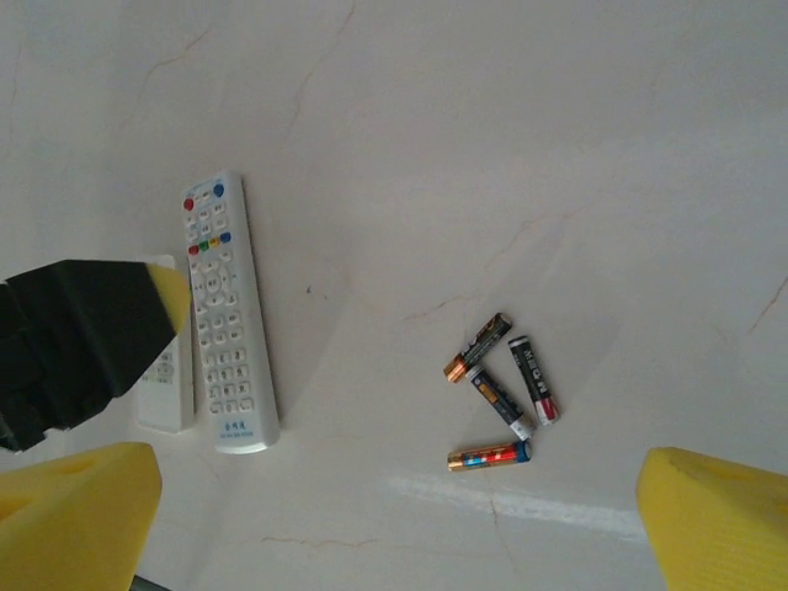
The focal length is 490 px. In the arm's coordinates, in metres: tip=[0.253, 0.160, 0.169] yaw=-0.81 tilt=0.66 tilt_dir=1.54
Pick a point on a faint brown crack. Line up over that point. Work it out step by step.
Faint brown crack: pixel (781, 288)
Going straight down, the gripper lands at: (554, 363)
Offset right in the picture: about 0.087 m
Offset up in the picture: about 0.036 m
Picture right, in the arm's axes = (cos(yaw), sin(yaw)) = (cos(-0.81), sin(-0.81)) = (0.689, -0.724)
Picture up, in the arm's axes = (-sin(yaw), cos(yaw)) = (0.724, 0.689)
Move = offset right * picture right + offset up * picture up = 0.087 * (0.689, -0.724) + 0.036 * (0.724, 0.689) = (0.086, -0.038) m
Goal = tip + move = (0.253, 0.160) + (0.086, -0.038) = (0.339, 0.122) m
Length of the move = sqrt(0.086^2 + (-0.038)^2) = 0.094 m
Lined up before the move (within 0.02 m)? 0.094 >= 0.02, so no
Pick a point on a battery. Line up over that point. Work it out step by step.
Battery: pixel (499, 325)
Going straight down, the gripper lands at: (554, 363)
Offset right in the picture: about -0.024 m
Offset up in the picture: about 0.018 m
Picture right, in the arm's axes = (cos(yaw), sin(yaw)) = (cos(-0.81), sin(-0.81)) = (0.689, -0.724)
Picture up, in the arm's axes = (-sin(yaw), cos(yaw)) = (0.724, 0.689)
Move = offset right * picture right + offset up * picture up = -0.024 * (0.689, -0.724) + 0.018 * (0.724, 0.689) = (-0.004, 0.030) m
Goal = tip + move = (0.253, 0.160) + (-0.004, 0.030) = (0.249, 0.190) m
Length of the move = sqrt((-0.004)^2 + 0.030^2) = 0.030 m
Lined up before the move (within 0.02 m)? 0.030 >= 0.02, so no
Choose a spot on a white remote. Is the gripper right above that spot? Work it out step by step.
White remote: pixel (237, 372)
Going straight down, the gripper lands at: (554, 363)
Offset right in the picture: about -0.191 m
Offset up in the picture: about -0.019 m
Picture right, in the arm's axes = (cos(yaw), sin(yaw)) = (cos(-0.81), sin(-0.81)) = (0.689, -0.724)
Picture up, in the arm's axes = (-sin(yaw), cos(yaw)) = (0.724, 0.689)
Move = offset right * picture right + offset up * picture up = -0.191 * (0.689, -0.724) + (-0.019) * (0.724, 0.689) = (-0.145, 0.125) m
Goal = tip + move = (0.253, 0.160) + (-0.145, 0.125) = (0.108, 0.285) m
Length of the move = sqrt((-0.145)^2 + 0.125^2) = 0.191 m
Lined up (within 0.02 m)? 0.191 >= 0.02, so no
